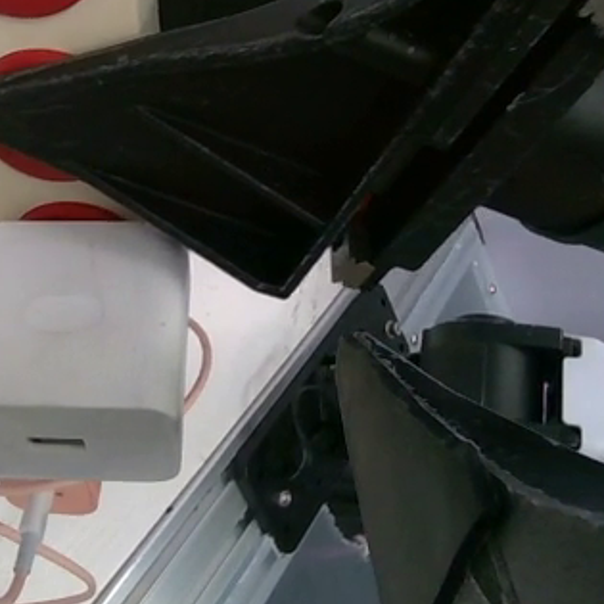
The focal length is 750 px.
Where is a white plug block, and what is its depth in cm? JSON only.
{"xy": [73, 353], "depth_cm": 16.1}
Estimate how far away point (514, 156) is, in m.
0.142
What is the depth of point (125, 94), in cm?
15.4
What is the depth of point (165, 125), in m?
0.157
